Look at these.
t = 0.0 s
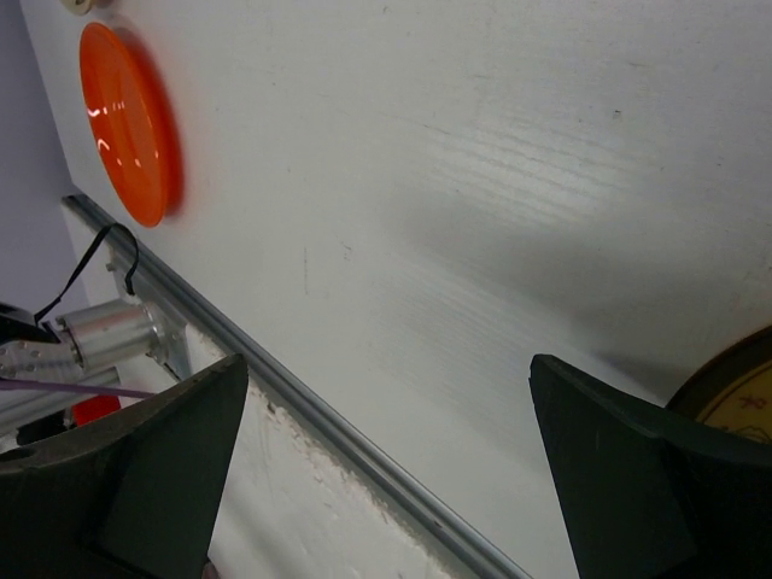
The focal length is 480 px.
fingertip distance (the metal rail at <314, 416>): 19.0 centimeters
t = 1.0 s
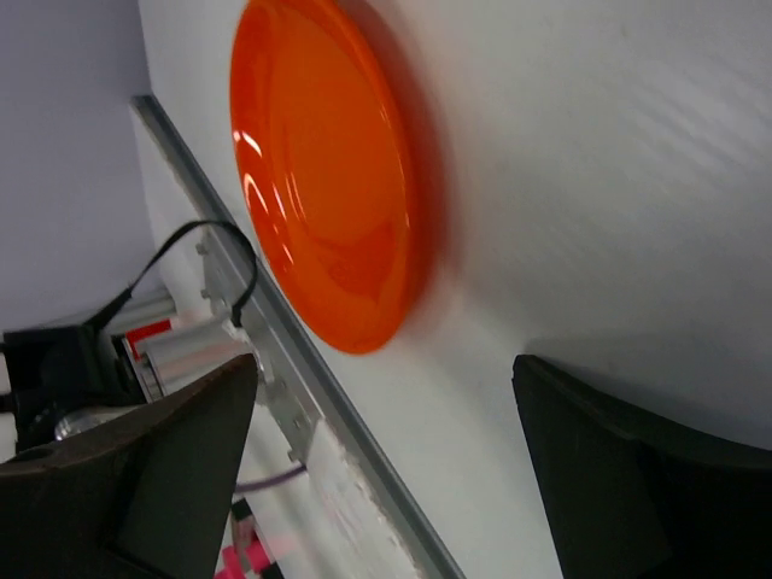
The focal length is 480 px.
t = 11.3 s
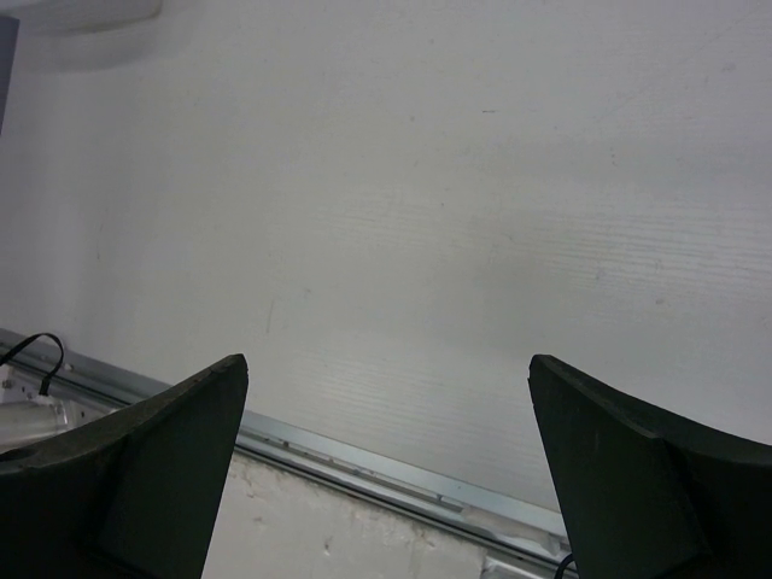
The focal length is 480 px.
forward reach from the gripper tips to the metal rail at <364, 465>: 6.7 centimeters
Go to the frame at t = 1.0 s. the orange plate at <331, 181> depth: 20.3 centimeters
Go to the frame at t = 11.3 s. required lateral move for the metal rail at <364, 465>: left
